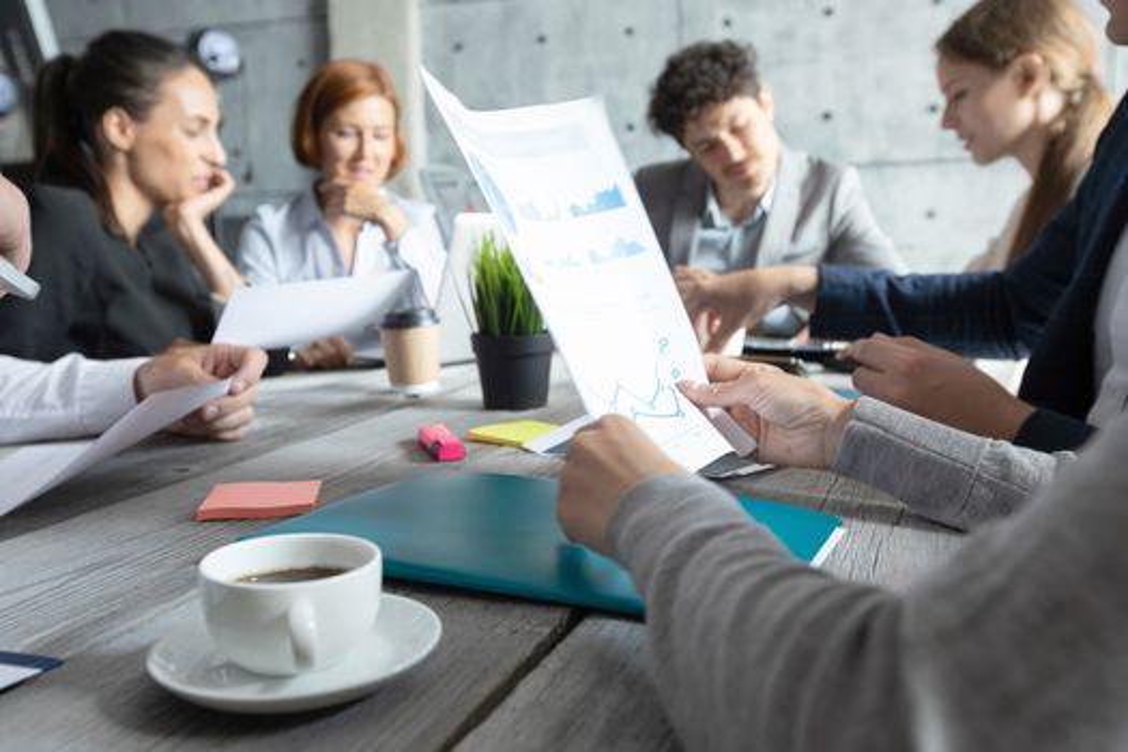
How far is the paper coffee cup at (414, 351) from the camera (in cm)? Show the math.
Endpoints: (412, 308), (412, 395)
Real size ~ 13.8 cm
Size in the image = 395 - 308 = 87 px
Focal length ~ 950 px
Depth = focal length * real size / size in the image = 950 * 13.8 / 87 = 150.7 cm
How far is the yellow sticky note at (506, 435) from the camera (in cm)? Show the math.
Endpoints: (466, 435), (555, 428)
Real size ~ 10.9 cm
Size in the image = sqrt((555 - 466)**2 + (435 - 428)**2) = 89 px
Depth = focal length * real size / size in the image = 950 * 10.9 / 89 = 116.3 cm
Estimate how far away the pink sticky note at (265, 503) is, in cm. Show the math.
Endpoints: (200, 503), (319, 498)
Real size ~ 10.6 cm
Size in the image = sqrt((319 - 200)**2 + (503 - 498)**2) = 119 px
Depth = focal length * real size / size in the image = 950 * 10.6 / 119 = 84.6 cm
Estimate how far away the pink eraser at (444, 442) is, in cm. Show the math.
Endpoints: (423, 425), (459, 461)
Real size ~ 5.6 cm
Size in the image = sqrt((459 - 423)**2 + (461 - 425)**2) = 51 px
Depth = focal length * real size / size in the image = 950 * 5.6 / 51 = 104.3 cm
